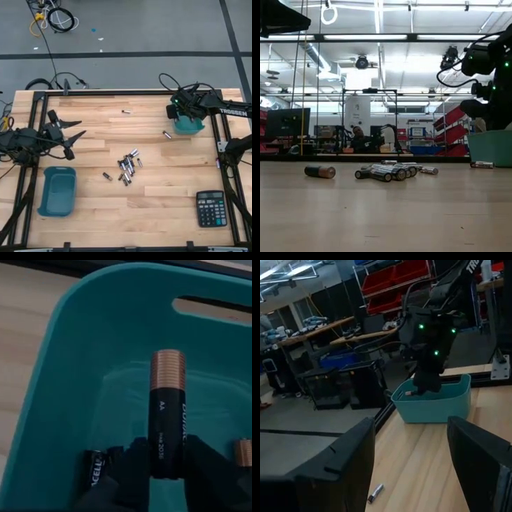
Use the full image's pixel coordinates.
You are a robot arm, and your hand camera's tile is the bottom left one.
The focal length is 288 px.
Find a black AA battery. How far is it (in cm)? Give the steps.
Pixel: (167, 410)
Edges: (167, 349), (167, 478)
Size in pixels = 478 - 349 = 129 px
True size ~ 4.8 cm
Depth = focal length * true size / size in pixels = 288 * 4.8 / 129 = 10.7 cm
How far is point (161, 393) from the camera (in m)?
0.105
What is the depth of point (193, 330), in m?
0.157
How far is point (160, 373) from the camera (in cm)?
10.8
